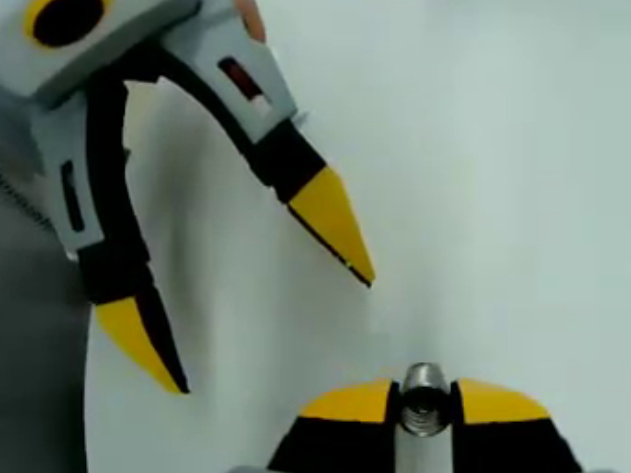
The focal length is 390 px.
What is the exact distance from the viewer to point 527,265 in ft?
0.56

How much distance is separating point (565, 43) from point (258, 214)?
0.749 feet

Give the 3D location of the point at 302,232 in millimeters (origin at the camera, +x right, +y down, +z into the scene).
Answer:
(-7, -2, 203)

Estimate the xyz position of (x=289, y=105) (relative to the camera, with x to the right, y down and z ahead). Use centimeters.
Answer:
(-1.1, -4.6, 13.5)

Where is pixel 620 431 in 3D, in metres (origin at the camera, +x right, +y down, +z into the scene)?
(0.144, 0.108, 0.134)

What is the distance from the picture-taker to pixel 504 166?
0.19 metres

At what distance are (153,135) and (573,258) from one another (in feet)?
0.89

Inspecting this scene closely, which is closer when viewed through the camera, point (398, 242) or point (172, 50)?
point (172, 50)

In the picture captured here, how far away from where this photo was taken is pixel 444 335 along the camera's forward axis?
172mm

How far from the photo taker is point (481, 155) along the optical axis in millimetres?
191

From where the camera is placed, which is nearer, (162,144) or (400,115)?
(400,115)

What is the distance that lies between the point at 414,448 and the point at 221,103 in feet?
0.56

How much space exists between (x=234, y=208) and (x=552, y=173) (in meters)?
0.18

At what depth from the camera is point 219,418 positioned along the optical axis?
188mm

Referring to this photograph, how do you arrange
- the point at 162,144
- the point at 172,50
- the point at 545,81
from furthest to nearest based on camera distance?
1. the point at 162,144
2. the point at 545,81
3. the point at 172,50

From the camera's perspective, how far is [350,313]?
186mm

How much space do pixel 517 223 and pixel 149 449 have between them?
248 millimetres

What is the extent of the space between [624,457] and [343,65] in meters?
0.28

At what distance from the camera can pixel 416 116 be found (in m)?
0.21

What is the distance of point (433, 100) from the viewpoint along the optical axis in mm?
206

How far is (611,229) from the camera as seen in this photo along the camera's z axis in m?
0.16

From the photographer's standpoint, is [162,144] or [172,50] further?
[162,144]

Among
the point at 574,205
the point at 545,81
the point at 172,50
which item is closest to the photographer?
the point at 172,50
